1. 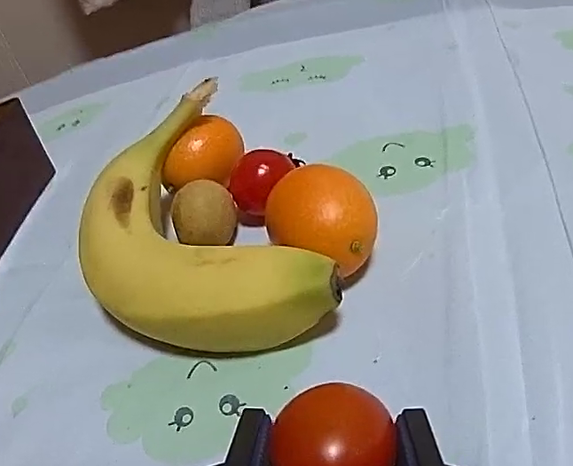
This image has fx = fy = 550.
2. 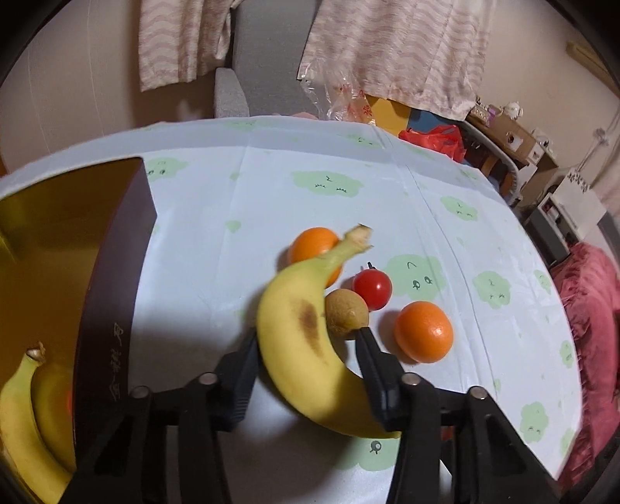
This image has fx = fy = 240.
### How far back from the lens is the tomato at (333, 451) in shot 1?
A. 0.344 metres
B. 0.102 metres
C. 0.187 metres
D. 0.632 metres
B

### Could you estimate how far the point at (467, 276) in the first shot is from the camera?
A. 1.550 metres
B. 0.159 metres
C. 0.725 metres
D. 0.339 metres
B

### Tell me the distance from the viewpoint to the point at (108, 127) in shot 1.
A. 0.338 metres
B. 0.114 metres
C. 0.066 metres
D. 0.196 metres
A

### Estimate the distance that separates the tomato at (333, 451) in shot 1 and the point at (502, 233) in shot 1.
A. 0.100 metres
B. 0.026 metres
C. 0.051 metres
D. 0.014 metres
A

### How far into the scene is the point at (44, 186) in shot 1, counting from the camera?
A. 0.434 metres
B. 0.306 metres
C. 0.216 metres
B

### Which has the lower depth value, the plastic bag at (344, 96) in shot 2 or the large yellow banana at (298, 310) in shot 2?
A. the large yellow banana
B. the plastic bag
A

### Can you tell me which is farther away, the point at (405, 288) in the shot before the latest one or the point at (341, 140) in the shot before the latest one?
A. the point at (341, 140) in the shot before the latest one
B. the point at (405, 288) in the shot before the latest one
A

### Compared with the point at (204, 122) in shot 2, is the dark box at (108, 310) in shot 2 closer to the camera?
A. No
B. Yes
B

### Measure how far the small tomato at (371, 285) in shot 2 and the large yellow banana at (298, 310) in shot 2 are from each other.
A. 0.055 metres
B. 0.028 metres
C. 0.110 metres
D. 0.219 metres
A

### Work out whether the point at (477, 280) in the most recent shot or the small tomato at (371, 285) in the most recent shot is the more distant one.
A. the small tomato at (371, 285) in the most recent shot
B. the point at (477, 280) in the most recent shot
B

